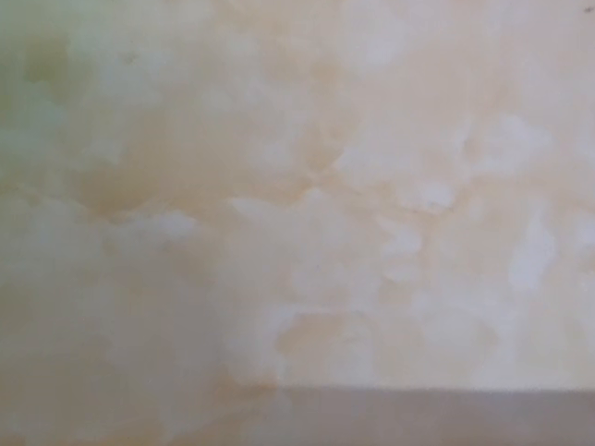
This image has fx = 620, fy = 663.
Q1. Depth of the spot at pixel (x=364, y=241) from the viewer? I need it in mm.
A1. about 139 mm

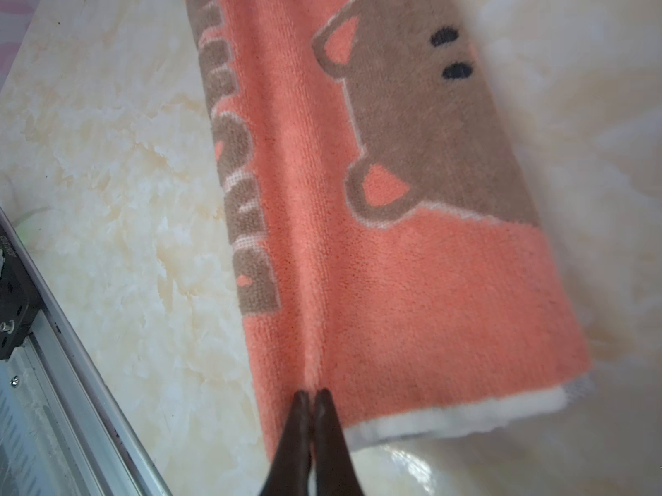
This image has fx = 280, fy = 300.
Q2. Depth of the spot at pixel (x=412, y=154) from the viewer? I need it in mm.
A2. about 127 mm

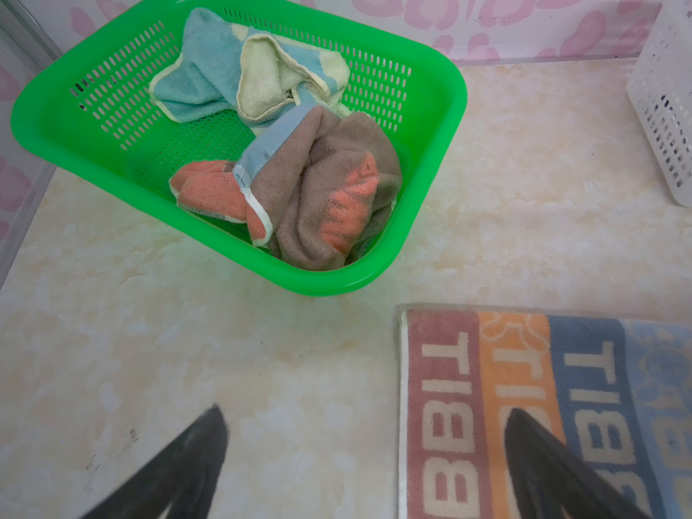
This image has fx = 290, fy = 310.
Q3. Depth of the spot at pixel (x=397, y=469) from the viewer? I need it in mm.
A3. about 229 mm

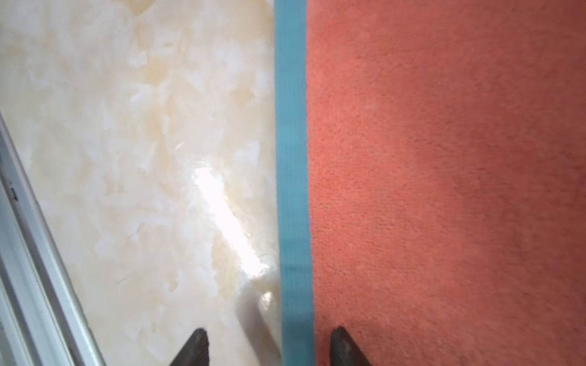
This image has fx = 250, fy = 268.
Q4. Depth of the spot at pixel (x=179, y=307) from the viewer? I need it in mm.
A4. about 117 mm

